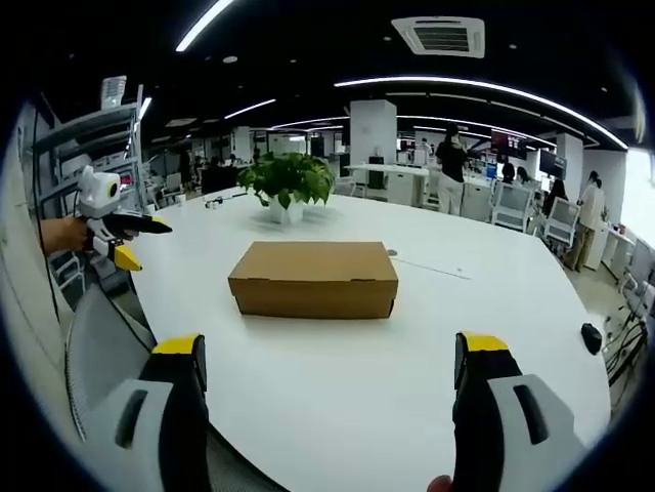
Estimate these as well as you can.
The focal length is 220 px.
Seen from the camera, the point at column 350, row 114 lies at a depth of 5.251 metres.
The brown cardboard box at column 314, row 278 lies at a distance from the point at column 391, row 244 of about 0.398 metres.
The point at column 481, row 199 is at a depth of 2.311 metres.
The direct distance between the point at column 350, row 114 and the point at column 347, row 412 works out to 6.328 metres.
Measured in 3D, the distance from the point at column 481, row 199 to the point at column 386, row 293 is 2.833 metres.
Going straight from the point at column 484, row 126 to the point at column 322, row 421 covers 6.947 metres.
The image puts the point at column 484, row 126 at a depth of 4.257 metres.
